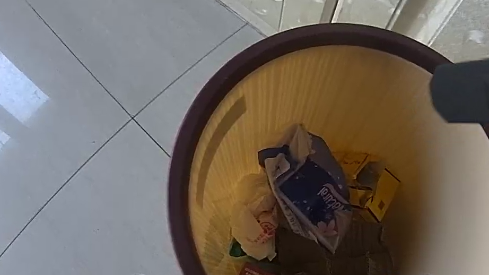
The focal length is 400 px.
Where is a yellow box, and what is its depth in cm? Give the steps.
Position in the image: (382, 196)
Edge pixels: (372, 214), (393, 174)
Span in the image = sqrt((393 - 372)^2 + (214 - 174)^2) = 45 px
Actual span ≈ 4.8 cm
Depth = focal length * actual span / span in the image = 400 * 4.8 / 45 = 42.7 cm
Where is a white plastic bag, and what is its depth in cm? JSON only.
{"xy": [254, 224], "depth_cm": 37.7}
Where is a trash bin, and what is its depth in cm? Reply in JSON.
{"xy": [345, 39], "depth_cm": 27.2}
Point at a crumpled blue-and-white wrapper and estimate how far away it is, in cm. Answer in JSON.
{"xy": [310, 192], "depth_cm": 37.4}
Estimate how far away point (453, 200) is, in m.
0.327
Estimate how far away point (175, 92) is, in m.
0.529
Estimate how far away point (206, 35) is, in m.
0.555
